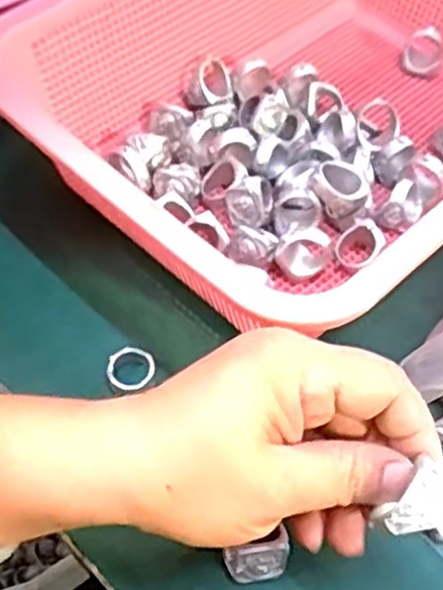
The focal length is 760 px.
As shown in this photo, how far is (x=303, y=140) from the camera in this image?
42.7cm

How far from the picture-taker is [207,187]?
42.4 cm

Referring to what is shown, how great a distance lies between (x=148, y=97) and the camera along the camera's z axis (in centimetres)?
44.7

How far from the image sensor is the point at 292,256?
1.253 ft

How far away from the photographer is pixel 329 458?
0.785 feet

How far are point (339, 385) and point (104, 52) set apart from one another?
0.834 ft

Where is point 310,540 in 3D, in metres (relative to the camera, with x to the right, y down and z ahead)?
(0.032, 0.087, 0.261)

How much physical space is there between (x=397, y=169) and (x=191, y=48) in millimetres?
136

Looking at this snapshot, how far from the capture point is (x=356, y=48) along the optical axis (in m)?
0.514

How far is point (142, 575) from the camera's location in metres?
0.301

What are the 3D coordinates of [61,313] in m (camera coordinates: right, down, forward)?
(-0.079, 0.010, 0.382)

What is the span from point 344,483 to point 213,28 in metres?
0.311

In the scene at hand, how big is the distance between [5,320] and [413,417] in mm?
216

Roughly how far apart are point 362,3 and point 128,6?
186mm

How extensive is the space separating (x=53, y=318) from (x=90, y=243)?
1.88 inches

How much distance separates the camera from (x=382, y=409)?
9.64 inches

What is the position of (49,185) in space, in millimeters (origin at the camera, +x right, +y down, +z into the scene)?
(-93, -58, 429)

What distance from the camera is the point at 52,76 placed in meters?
0.398
